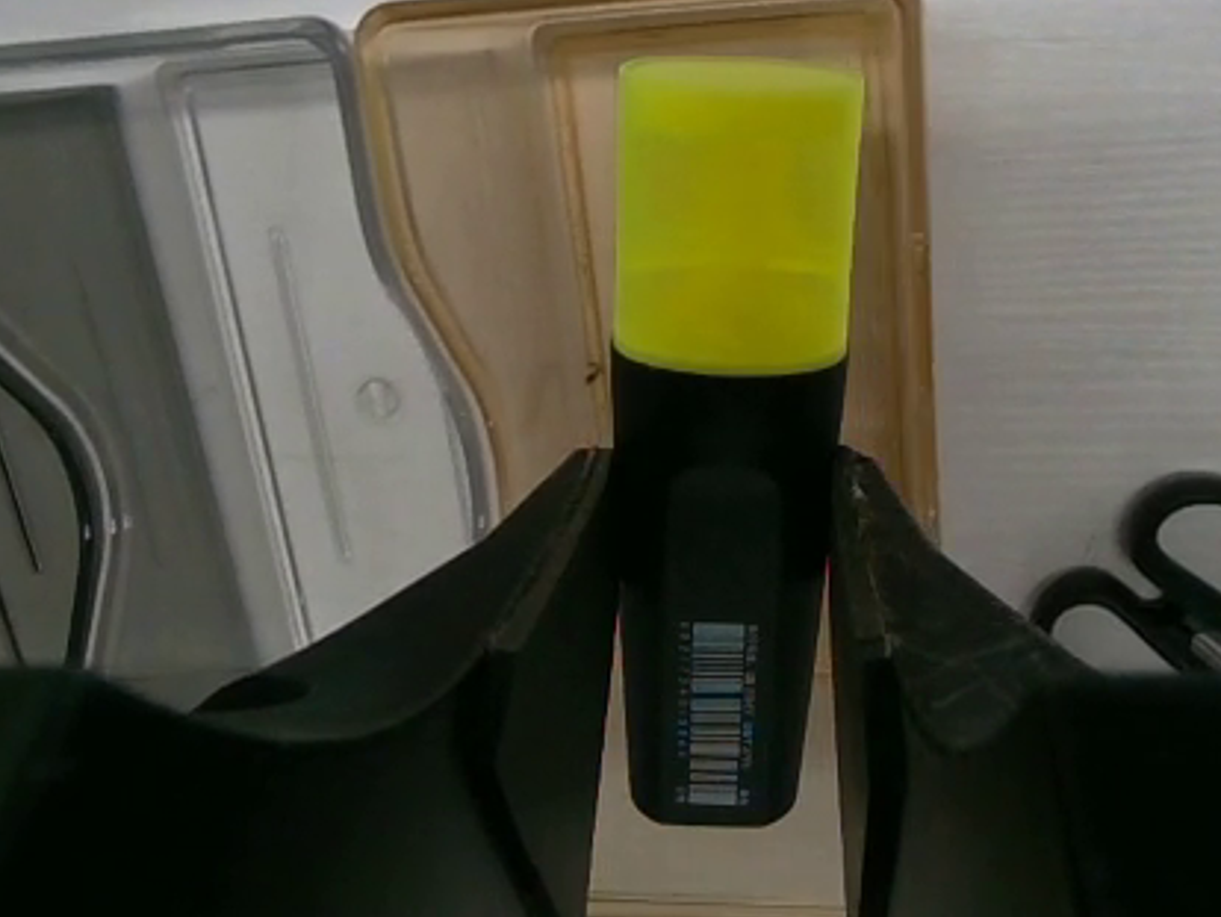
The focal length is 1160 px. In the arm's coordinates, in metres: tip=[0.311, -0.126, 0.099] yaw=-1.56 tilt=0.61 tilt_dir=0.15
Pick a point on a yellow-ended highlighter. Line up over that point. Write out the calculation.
Yellow-ended highlighter: at (732, 311)
Spot straight below the gripper: (726, 480)
Error right in the image ~ 0.002 m
Error up in the image ~ 0.026 m
Image right, in the arm's axes = (cos(yaw), sin(yaw)) = (cos(-1.56), sin(-1.56)) = (0.011, -1.000)
Image up, in the arm's axes = (-sin(yaw), cos(yaw)) = (1.000, 0.011)
Move = error right * image right + error up * image up = 0.002 * (0.011, -1.000) + 0.026 * (1.000, 0.011) = (0.026, -0.002) m
Target = tip + move = (0.311, -0.126) + (0.026, -0.002) = (0.337, -0.128) m
Length of the move = sqrt(0.026**2 + (-0.002)**2) = 0.026 m
Lined up before the move (within 0.02 m)? 0.026 >= 0.02, so no
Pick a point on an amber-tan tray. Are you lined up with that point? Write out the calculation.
Amber-tan tray: at (467, 193)
Spot straight below the gripper: (726, 480)
Error right in the image ~ -0.066 m
Error up in the image ~ 0.023 m
Image right, in the arm's axes = (cos(yaw), sin(yaw)) = (cos(-1.56), sin(-1.56)) = (0.011, -1.000)
Image up, in the arm's axes = (-sin(yaw), cos(yaw)) = (1.000, 0.011)
Move = error right * image right + error up * image up = -0.066 * (0.011, -1.000) + 0.023 * (1.000, 0.011) = (0.022, 0.066) m
Target = tip + move = (0.311, -0.126) + (0.022, 0.066) = (0.333, -0.060) m
Length of the move = sqrt(0.022**2 + 0.066**2) = 0.070 m
Lined up (within 0.02 m)? 0.070 >= 0.02, so no
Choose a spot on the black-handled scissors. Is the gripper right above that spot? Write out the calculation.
Black-handled scissors: at (1219, 570)
Spot straight below the gripper: (726, 480)
Error right in the image ~ 0.090 m
Error up in the image ~ -0.053 m
Image right, in the arm's axes = (cos(yaw), sin(yaw)) = (cos(-1.56), sin(-1.56)) = (0.011, -1.000)
Image up, in the arm's axes = (-sin(yaw), cos(yaw)) = (1.000, 0.011)
Move = error right * image right + error up * image up = 0.090 * (0.011, -1.000) + (-0.053) * (1.000, 0.011) = (-0.052, -0.091) m
Target = tip + move = (0.311, -0.126) + (-0.052, -0.091) = (0.259, -0.217) m
Length of the move = sqrt((-0.052)**2 + (-0.091)**2) = 0.105 m
Lined up (within 0.02 m)? 0.105 >= 0.02, so no
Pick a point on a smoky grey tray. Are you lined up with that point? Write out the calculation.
Smoky grey tray: at (10, 252)
Spot straight below the gripper: (726, 480)
Error right in the image ~ -0.175 m
Error up in the image ~ 0.008 m
Image right, in the arm's axes = (cos(yaw), sin(yaw)) = (cos(-1.56), sin(-1.56)) = (0.011, -1.000)
Image up, in the arm's axes = (-sin(yaw), cos(yaw)) = (1.000, 0.011)
Move = error right * image right + error up * image up = -0.175 * (0.011, -1.000) + 0.008 * (1.000, 0.011) = (0.006, 0.175) m
Target = tip + move = (0.311, -0.126) + (0.006, 0.175) = (0.317, 0.049) m
Length of the move = sqrt(0.006**2 + 0.175**2) = 0.175 m
Lined up (within 0.02 m)? 0.175 >= 0.02, so no
